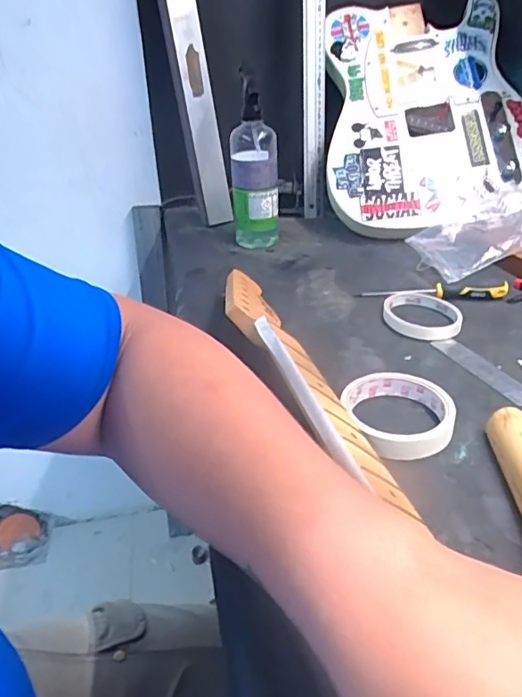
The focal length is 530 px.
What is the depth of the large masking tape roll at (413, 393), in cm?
43.2
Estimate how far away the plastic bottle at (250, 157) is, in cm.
76.3
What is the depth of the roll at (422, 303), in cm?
57.8
